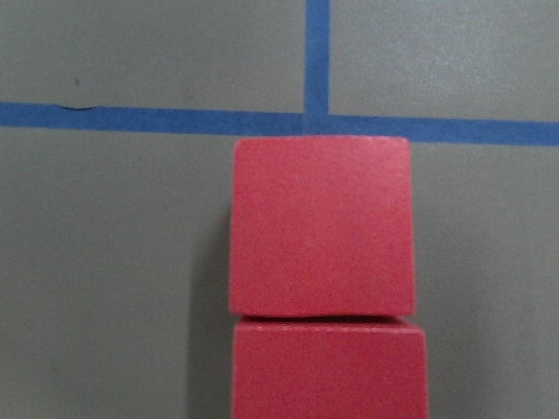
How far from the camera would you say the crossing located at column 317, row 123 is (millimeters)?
189

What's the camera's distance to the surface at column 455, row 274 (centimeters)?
17.9

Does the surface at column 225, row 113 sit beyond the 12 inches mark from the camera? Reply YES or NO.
NO

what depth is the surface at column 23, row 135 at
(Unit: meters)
0.191

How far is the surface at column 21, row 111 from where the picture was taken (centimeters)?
19.3

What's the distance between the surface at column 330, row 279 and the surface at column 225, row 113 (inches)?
3.6

